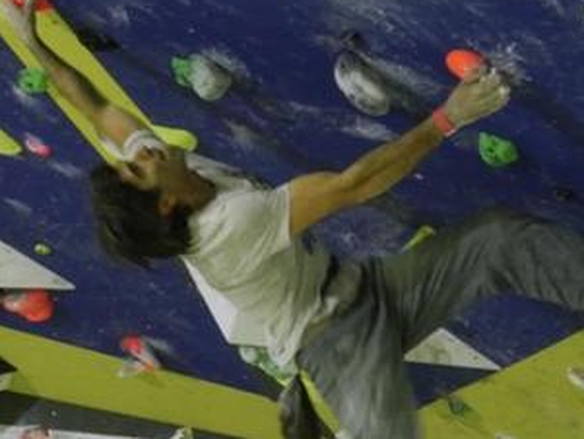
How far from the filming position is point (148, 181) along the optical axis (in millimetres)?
3296

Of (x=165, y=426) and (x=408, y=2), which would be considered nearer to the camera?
(x=408, y=2)

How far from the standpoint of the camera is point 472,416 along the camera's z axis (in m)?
4.51

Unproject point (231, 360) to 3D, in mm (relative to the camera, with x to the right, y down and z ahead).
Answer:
(-138, 322, 4613)

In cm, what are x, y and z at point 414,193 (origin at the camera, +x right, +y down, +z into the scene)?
(23, -5, 384)

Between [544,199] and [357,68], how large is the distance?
45 centimetres

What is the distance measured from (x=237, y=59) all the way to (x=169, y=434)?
60.7 inches

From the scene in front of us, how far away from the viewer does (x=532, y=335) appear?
4.15 meters

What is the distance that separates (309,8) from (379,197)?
1.81ft

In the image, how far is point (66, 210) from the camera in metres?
4.31

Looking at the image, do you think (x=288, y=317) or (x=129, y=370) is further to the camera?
(x=129, y=370)

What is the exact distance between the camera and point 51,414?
16.5ft

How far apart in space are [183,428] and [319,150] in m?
1.30

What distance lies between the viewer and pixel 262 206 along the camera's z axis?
334 centimetres

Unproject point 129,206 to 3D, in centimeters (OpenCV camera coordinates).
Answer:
(-27, -2, 331)

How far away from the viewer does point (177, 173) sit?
130 inches

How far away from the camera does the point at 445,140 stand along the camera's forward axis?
3.62 metres

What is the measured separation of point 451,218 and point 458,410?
2.50ft

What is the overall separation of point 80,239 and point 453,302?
108cm

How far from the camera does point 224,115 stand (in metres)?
3.82
